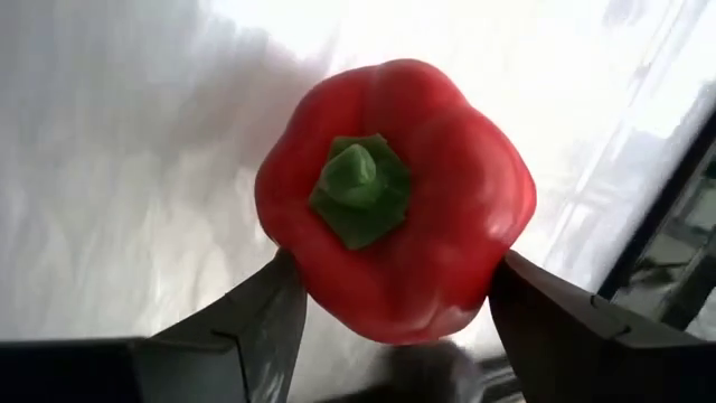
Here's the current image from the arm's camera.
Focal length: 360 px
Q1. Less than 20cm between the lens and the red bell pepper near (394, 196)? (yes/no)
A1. Yes.

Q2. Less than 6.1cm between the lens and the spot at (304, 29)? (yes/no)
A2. No.

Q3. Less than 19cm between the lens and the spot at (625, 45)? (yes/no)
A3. No.

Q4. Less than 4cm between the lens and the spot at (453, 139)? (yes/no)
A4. No.

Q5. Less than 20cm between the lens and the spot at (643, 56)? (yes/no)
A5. No.

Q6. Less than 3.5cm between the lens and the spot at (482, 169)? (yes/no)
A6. No.

